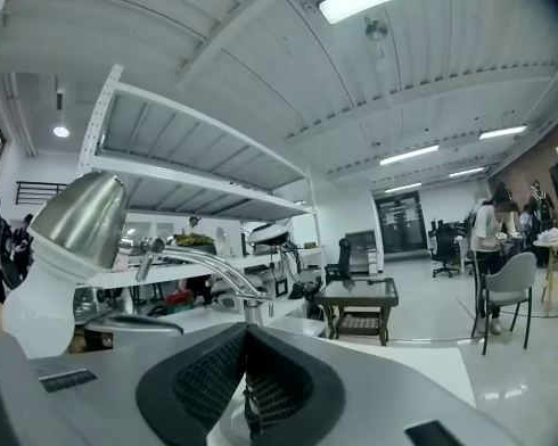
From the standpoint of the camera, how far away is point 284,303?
4.183 feet

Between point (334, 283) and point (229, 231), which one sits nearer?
point (334, 283)

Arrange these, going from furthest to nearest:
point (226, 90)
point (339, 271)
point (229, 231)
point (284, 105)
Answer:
point (229, 231) > point (339, 271) > point (284, 105) > point (226, 90)

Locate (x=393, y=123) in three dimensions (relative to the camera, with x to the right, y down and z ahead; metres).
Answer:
(2.010, -1.707, 2.575)

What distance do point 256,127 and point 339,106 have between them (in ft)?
4.071

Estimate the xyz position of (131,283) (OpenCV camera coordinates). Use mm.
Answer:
(-491, 203, 425)

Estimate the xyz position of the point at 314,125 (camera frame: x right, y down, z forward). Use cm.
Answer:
(59.6, -152.6, 255.9)

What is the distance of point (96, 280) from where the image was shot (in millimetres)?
330

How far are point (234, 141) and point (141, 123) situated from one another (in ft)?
2.000

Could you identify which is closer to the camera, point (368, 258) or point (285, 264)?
point (285, 264)

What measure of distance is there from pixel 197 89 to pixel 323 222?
4.815 metres

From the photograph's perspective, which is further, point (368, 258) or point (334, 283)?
point (368, 258)

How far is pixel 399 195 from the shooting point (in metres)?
5.118

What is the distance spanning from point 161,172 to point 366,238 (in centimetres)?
517.8

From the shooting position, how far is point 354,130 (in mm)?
2769

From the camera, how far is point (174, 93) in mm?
1485

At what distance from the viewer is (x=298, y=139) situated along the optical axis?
107.42 inches

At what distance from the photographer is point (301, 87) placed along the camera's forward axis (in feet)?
5.961

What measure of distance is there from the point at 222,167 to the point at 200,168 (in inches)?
7.74

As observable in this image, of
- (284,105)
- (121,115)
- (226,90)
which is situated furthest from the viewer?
(284,105)

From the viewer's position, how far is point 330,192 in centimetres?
543.1

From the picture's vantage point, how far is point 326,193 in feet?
18.059

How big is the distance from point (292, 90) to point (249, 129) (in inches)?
34.35
